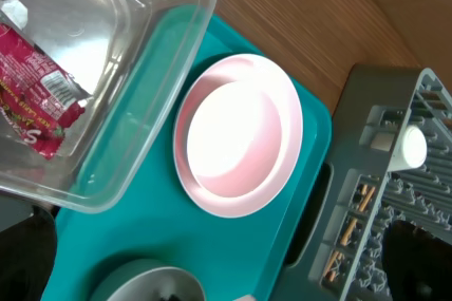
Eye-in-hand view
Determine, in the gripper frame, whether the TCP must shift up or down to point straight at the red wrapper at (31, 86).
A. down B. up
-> A
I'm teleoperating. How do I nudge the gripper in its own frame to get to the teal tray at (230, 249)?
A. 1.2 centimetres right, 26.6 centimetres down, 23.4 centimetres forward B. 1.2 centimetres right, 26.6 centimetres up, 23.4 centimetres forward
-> A
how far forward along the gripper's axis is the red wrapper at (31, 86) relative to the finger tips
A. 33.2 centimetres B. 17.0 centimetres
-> B
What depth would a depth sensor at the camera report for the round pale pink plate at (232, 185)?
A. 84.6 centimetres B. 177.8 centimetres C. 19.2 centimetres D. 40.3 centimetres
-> D
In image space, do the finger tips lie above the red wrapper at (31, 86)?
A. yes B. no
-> B
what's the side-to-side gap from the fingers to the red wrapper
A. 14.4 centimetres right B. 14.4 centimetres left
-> B
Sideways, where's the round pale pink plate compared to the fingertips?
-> 1.4 centimetres right
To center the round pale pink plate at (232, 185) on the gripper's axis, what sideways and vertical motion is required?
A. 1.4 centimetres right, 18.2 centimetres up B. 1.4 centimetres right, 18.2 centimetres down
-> B
